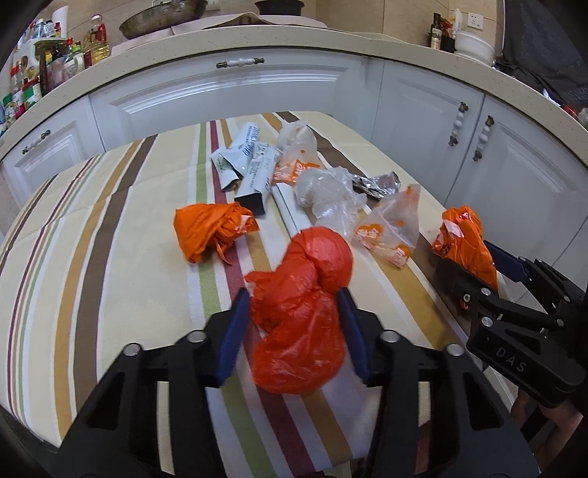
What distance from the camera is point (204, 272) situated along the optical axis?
0.513 feet

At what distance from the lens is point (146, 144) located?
1.123ft

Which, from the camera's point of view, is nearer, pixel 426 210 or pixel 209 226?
pixel 209 226

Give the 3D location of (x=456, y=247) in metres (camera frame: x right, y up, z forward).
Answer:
(0.112, -0.007, 0.128)

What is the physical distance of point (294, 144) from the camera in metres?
0.227

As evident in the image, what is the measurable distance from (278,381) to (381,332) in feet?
0.155

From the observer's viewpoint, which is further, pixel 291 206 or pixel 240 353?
pixel 291 206

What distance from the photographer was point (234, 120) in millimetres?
403

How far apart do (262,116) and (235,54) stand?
20.9cm

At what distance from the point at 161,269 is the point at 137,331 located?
54mm

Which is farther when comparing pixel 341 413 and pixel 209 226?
pixel 209 226

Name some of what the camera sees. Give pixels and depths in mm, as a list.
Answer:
- striped table [110,257]: 158 mm
- red bag [301,313]: 97 mm

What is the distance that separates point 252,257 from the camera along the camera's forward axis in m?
0.168

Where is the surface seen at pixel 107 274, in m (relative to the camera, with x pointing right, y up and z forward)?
(-0.165, -0.033, 0.146)

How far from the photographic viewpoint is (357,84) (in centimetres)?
59.4

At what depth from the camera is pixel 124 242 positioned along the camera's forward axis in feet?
0.565

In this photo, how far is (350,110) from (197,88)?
48.7cm

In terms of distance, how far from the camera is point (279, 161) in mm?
230
